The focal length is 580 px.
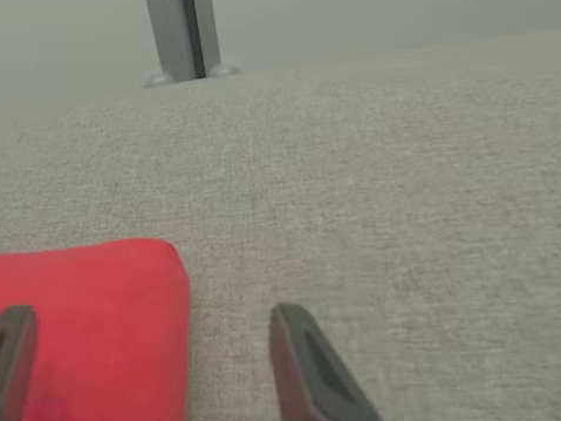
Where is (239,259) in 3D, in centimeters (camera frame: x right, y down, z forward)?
(-1.3, 1.5, 17.4)

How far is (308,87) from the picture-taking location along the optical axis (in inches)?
11.17

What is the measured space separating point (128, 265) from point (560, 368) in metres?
0.10

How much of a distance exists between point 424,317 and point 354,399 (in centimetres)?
7.3

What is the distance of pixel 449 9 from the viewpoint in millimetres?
615

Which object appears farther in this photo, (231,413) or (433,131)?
(433,131)

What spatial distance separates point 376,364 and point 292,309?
4.4 cm

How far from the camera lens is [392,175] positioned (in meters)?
0.21

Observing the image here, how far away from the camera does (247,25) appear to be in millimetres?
611

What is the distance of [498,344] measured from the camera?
0.15 meters

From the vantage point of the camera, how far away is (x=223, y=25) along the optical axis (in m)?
0.61

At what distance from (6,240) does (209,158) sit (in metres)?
0.08

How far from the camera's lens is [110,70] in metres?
0.63

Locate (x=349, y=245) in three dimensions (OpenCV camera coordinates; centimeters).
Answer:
(1.9, 1.1, 17.8)

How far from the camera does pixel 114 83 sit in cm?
63.2

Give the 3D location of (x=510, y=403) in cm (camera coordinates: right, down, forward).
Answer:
(4.8, 4.1, 13.3)

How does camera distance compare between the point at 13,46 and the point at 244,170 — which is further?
the point at 13,46

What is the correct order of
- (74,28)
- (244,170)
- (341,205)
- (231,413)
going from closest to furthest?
(231,413) → (341,205) → (244,170) → (74,28)

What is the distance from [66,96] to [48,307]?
1.852 feet

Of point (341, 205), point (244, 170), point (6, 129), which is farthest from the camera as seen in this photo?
point (6, 129)

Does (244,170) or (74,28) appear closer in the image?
(244,170)

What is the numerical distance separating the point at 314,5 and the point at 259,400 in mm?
531

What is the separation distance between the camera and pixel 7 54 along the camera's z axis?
23.83 inches
